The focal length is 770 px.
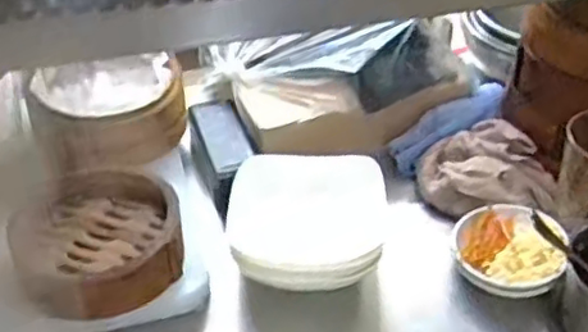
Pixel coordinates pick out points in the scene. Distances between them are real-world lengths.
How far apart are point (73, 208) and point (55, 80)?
0.193m

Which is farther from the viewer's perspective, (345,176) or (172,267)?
(345,176)

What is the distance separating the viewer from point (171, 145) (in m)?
0.832

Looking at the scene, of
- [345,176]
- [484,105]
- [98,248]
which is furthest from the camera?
[484,105]

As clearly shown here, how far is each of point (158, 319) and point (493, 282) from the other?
1.016 ft

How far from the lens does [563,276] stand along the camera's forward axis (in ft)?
2.350

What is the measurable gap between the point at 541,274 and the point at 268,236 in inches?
10.46

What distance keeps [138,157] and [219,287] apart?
16.4 centimetres

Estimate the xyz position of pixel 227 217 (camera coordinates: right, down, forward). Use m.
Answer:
(-0.065, 0.050, 0.771)

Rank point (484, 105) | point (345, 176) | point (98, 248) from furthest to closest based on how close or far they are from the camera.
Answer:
point (484, 105) > point (345, 176) > point (98, 248)

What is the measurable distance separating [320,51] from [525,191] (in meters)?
0.266

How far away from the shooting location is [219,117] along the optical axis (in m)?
0.869

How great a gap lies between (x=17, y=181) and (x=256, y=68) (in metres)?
0.277

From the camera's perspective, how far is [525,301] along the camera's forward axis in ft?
2.455

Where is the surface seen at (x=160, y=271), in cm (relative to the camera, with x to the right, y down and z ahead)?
(-11.5, 9.0, 68.0)

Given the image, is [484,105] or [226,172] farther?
[484,105]

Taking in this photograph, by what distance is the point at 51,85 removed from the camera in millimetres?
855

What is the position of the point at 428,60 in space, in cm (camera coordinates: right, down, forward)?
(14.8, -11.6, 84.5)

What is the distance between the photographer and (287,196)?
778 millimetres

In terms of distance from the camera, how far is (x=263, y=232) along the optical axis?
778mm

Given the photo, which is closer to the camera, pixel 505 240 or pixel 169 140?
pixel 505 240

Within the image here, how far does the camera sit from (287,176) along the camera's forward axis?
77.3cm

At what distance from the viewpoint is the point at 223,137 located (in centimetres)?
84.0
